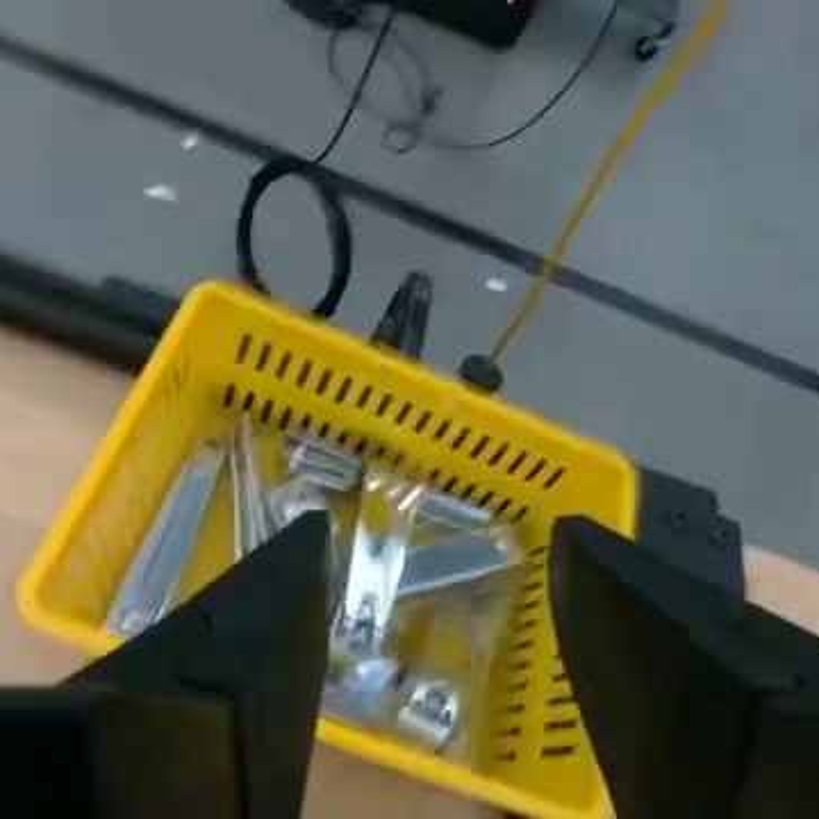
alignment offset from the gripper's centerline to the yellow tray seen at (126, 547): 8.0 cm to the left / 5.4 cm down
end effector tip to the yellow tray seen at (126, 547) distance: 13.1 cm
